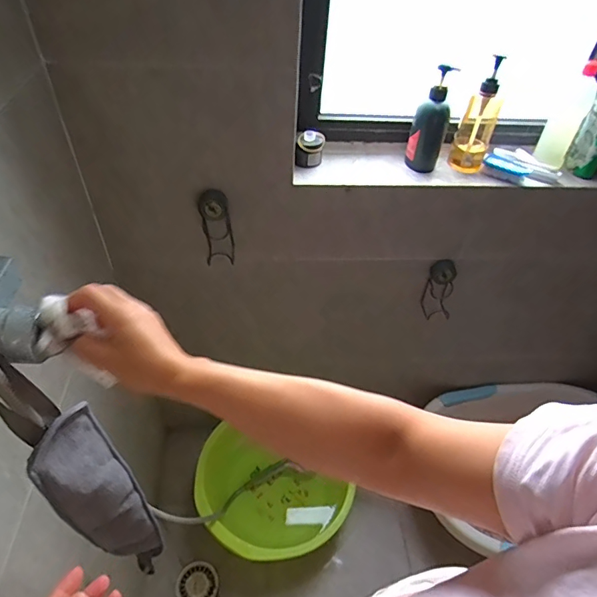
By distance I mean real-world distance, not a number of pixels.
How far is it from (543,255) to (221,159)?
31.73 inches

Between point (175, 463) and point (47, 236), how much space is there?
2.995ft

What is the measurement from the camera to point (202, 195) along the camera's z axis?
0.852 meters

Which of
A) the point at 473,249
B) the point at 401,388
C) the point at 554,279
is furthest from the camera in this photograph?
the point at 401,388

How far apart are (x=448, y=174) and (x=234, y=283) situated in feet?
1.776

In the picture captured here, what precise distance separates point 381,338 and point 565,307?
54.8 cm

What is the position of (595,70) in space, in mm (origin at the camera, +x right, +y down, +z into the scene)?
(578, -444, 864)

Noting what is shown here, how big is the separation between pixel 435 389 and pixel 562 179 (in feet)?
2.442

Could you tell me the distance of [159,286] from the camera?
1.053 metres

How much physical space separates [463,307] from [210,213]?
0.722 metres

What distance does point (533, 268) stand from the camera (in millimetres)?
1120

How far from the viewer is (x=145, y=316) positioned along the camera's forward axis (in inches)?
16.53

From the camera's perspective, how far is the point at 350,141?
3.206 feet

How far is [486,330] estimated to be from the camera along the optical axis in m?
1.275

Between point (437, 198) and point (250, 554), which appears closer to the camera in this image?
point (437, 198)

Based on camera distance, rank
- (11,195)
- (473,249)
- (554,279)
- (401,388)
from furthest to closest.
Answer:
(401,388) → (554,279) → (473,249) → (11,195)

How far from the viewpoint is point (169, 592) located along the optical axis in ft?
3.807

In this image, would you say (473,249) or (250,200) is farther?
(473,249)

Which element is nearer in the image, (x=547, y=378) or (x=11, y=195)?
(x=11, y=195)

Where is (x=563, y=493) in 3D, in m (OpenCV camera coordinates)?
(0.135, 0.099, 0.226)

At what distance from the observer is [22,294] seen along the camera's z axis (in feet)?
2.047

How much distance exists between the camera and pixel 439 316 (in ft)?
3.689

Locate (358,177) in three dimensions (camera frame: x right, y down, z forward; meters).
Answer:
(0.130, -0.264, 0.966)
